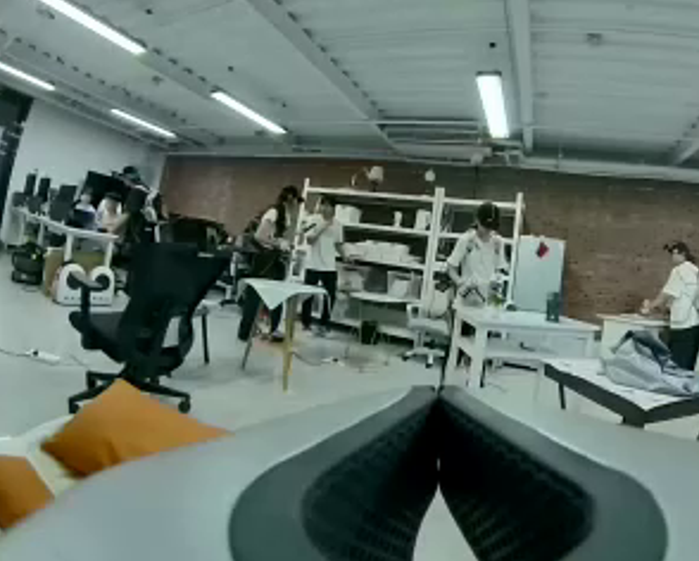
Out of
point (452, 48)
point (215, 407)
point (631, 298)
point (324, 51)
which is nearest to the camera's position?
point (215, 407)

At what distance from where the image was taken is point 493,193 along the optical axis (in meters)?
4.217

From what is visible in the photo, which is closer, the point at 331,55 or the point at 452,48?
the point at 452,48

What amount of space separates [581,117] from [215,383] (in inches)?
166.53

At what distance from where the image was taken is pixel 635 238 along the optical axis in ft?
11.374

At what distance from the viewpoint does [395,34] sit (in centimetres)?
254.1

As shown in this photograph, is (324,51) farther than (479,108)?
No

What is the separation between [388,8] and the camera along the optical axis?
2.220 m

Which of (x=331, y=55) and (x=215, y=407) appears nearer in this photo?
(x=215, y=407)

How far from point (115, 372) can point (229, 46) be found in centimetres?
312.7

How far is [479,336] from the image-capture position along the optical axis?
6.127 ft

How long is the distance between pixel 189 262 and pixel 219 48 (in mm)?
2925

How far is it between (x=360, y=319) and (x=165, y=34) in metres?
3.903

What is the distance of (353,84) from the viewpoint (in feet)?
11.819

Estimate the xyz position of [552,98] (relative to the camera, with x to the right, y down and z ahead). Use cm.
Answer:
(199.5, -179.5, 289.1)

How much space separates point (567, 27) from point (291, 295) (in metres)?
2.777

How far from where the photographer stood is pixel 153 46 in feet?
11.236

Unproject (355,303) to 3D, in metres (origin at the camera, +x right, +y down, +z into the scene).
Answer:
(0.071, 0.294, 4.722)

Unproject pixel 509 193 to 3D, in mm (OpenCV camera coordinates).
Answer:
(2011, -1067, 4129)

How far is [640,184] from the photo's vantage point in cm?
341.6

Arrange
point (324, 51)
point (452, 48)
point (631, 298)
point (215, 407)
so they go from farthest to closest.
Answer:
point (631, 298)
point (324, 51)
point (452, 48)
point (215, 407)

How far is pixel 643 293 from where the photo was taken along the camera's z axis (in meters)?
3.440

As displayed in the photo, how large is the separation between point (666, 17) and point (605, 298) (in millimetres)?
3182
